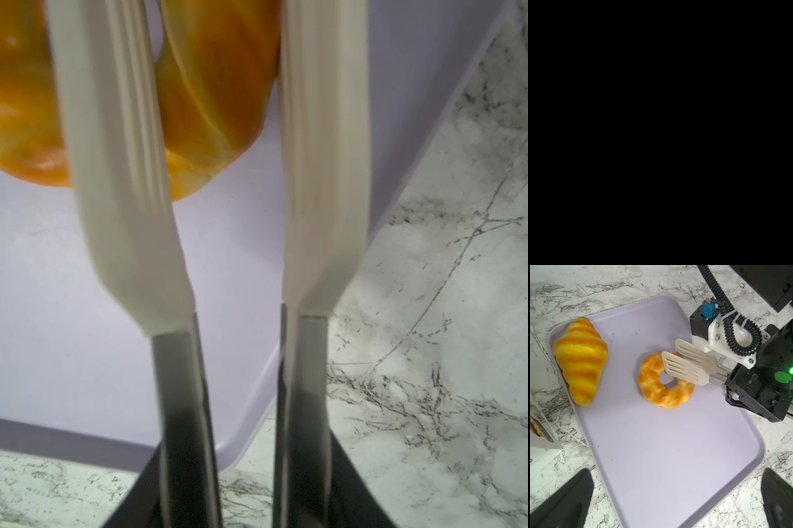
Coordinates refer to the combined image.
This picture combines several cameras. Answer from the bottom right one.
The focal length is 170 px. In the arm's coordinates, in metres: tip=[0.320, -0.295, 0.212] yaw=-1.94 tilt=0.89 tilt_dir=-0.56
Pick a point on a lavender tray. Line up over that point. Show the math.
Lavender tray: pixel (661, 448)
Going straight down, the gripper lands at: (643, 465)
Error right in the image ~ 0.027 m
Error up in the image ~ 0.023 m
Image right, in the arm's axes = (cos(yaw), sin(yaw)) = (cos(-1.94), sin(-1.94)) = (-0.361, -0.933)
Image up, in the arm's axes = (-sin(yaw), cos(yaw)) = (0.933, -0.361)
Move = error right * image right + error up * image up = 0.027 * (-0.361, -0.933) + 0.023 * (0.933, -0.361) = (0.012, -0.033) m
Target = tip + move = (0.320, -0.295) + (0.012, -0.033) = (0.332, -0.328) m
Length of the move = sqrt(0.012**2 + (-0.033)**2) = 0.035 m
Already lined up (within 0.02 m)? 0.035 >= 0.02, so no
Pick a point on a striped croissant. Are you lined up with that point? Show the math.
Striped croissant: pixel (581, 360)
Going straight down, the gripper lands at: (643, 465)
Error right in the image ~ -0.108 m
Error up in the image ~ 0.141 m
Image right, in the arm's axes = (cos(yaw), sin(yaw)) = (cos(-1.94), sin(-1.94)) = (-0.361, -0.933)
Image up, in the arm's axes = (-sin(yaw), cos(yaw)) = (0.933, -0.361)
Move = error right * image right + error up * image up = -0.108 * (-0.361, -0.933) + 0.141 * (0.933, -0.361) = (0.171, 0.050) m
Target = tip + move = (0.320, -0.295) + (0.171, 0.050) = (0.491, -0.245) m
Length of the move = sqrt(0.171**2 + 0.050**2) = 0.178 m
Lined up (within 0.02 m)? 0.178 >= 0.02, so no
